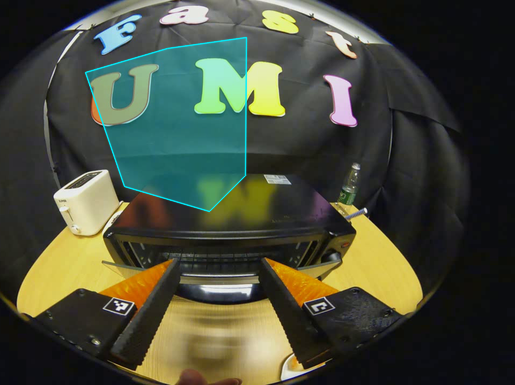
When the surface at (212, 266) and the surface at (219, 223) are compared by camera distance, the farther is the surface at (212, 266).
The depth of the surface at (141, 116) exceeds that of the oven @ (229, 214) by twenty-four centimetres.
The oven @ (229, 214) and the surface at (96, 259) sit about thirty-seven centimetres from each other.
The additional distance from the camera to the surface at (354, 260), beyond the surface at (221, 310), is thirteen centimetres.
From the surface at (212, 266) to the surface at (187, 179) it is nineteen centimetres.
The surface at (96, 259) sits twenty-four centimetres from the camera.
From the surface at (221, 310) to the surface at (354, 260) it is thirty-four centimetres.
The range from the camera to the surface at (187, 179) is twenty-nine centimetres.
